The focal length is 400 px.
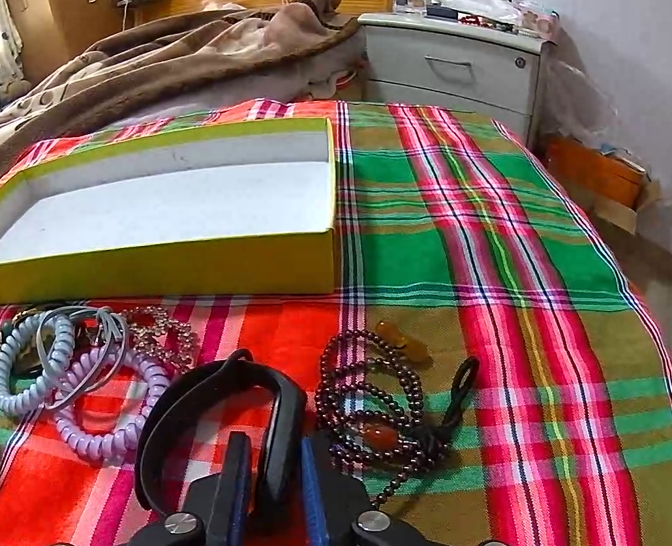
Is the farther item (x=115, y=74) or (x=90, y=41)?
(x=90, y=41)

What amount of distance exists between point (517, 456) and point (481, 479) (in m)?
0.017

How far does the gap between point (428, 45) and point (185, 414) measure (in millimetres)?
877

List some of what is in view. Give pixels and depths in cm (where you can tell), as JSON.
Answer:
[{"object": "yellow box", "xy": [145, 263], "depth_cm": 16.5}, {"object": "black band", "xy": [171, 416]}]

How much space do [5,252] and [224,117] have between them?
9.45 inches

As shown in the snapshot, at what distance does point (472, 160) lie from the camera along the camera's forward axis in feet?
0.975

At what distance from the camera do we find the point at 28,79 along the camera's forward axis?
1743mm

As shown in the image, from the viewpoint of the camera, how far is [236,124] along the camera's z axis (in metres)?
0.275

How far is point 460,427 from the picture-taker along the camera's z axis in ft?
0.433

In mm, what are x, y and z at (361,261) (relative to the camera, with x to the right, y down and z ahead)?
(13, -6, 201)

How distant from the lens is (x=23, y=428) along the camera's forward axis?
4.82 inches

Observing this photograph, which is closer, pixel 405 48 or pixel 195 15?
pixel 405 48

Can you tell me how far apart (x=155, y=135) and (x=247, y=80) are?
45.1cm

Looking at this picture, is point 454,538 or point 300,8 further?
point 300,8

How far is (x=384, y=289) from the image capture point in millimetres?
185

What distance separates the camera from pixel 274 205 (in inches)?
9.45

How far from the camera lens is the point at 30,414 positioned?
12.9cm

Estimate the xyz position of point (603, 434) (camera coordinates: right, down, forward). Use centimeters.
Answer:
(11.2, 5.7, 12.7)
